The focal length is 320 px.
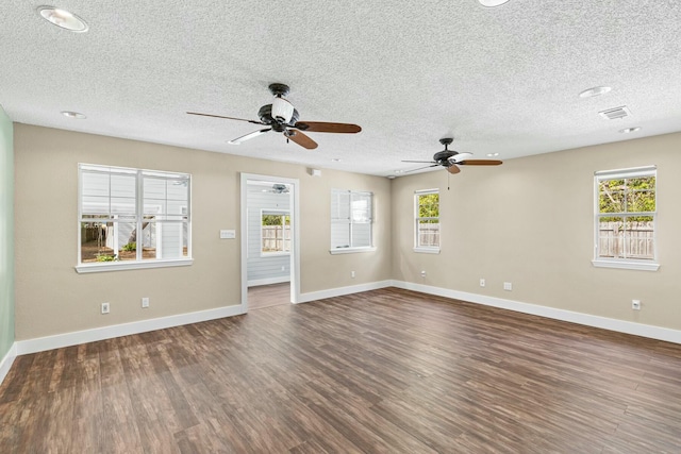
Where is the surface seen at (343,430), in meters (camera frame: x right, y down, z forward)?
(0.02, 1.45, 2.29)

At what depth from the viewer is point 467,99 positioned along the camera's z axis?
297 cm

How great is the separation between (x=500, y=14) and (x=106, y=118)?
3851mm

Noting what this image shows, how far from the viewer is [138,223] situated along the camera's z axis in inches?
175

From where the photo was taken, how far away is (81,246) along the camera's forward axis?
13.4 ft

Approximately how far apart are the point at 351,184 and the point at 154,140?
3.78 m

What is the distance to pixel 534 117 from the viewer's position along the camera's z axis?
3.45 m

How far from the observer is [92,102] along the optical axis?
3066mm

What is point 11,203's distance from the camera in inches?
139

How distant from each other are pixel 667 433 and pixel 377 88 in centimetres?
330

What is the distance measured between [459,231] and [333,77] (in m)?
4.67

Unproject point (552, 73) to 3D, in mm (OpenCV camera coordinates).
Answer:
(1617, -1167, 2451)

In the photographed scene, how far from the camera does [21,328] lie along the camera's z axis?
3.67 meters

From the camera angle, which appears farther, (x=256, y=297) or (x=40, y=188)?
(x=256, y=297)

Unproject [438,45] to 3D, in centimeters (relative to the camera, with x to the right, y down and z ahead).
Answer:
(63, -117, 207)

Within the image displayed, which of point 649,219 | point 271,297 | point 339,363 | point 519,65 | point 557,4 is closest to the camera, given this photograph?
point 557,4

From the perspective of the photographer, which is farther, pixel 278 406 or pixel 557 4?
pixel 278 406

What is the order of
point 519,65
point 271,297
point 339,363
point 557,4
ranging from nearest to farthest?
point 557,4 → point 519,65 → point 339,363 → point 271,297

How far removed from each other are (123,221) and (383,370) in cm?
389

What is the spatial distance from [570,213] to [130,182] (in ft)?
23.2

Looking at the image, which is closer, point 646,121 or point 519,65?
point 519,65

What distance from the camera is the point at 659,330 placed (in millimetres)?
4113

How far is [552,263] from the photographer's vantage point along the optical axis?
5.11 m
